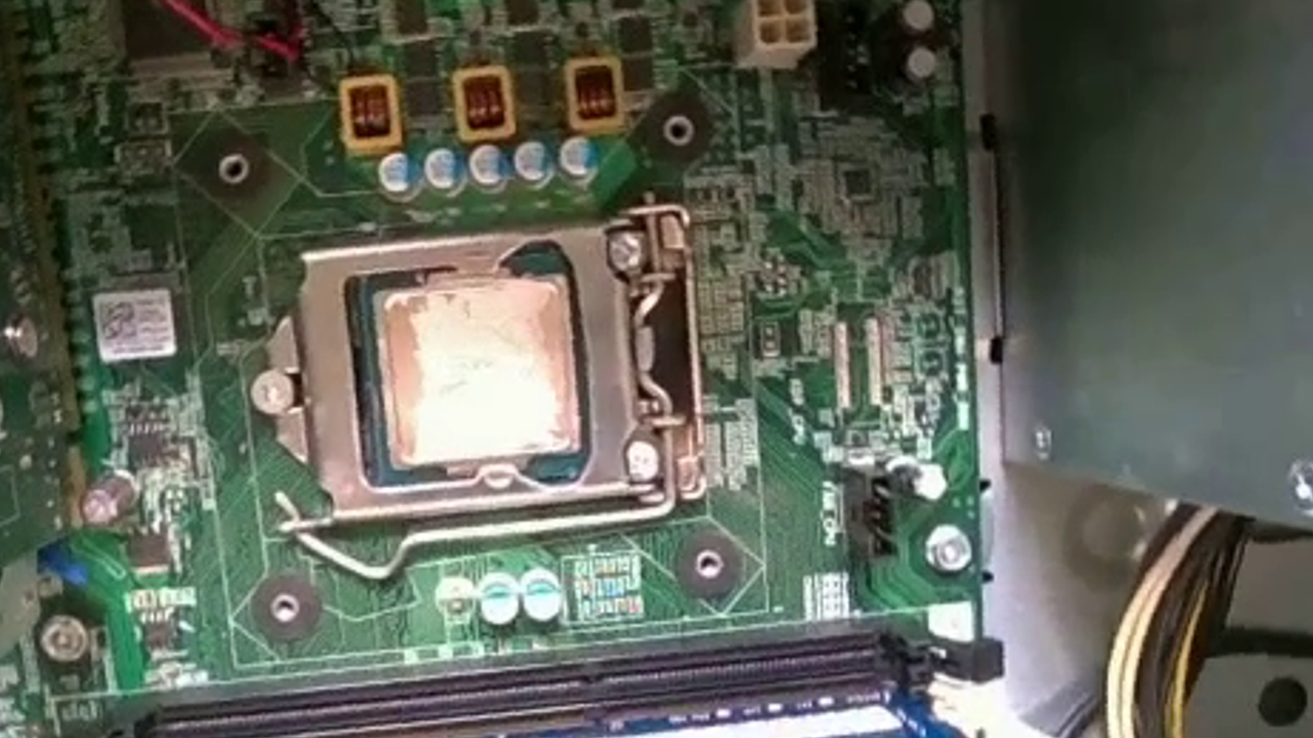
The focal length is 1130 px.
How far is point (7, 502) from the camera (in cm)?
15.9
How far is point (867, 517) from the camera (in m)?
0.190
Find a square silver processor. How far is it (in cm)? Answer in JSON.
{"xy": [477, 349], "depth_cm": 18.9}
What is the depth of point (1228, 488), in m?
0.148
